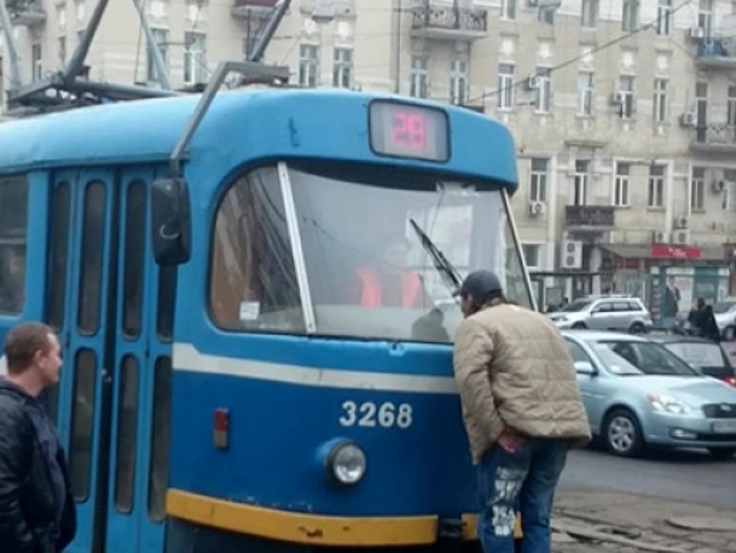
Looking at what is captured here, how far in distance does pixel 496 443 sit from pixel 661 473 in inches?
402

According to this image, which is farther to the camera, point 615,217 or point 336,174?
point 615,217

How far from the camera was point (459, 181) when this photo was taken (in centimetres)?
842

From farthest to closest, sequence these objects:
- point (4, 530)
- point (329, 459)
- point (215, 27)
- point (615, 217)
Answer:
1. point (615, 217)
2. point (215, 27)
3. point (329, 459)
4. point (4, 530)

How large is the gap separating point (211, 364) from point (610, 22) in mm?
47511

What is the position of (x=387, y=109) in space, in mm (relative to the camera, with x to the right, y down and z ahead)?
(98, -841, 8116)

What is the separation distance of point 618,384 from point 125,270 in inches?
452

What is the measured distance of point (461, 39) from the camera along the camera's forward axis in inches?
2009

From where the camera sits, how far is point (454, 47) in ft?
168

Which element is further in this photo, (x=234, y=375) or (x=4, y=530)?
(x=234, y=375)

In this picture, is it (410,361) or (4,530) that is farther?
(410,361)

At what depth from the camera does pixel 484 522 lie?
7577 mm

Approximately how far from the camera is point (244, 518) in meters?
7.43

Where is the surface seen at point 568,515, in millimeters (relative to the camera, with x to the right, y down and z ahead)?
(1675, 1994, 13465)

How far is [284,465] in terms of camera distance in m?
7.39

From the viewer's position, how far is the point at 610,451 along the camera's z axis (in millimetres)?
19115

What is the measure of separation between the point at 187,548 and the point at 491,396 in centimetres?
165

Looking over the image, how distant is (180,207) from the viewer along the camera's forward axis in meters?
7.55

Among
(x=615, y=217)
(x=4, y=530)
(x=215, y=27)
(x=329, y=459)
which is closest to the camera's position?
(x=4, y=530)

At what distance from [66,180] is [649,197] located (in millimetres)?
49732

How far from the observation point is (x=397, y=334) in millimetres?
7730

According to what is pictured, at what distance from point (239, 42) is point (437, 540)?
3865 cm

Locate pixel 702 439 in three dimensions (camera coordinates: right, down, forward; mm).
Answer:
(3769, 1844, 18324)
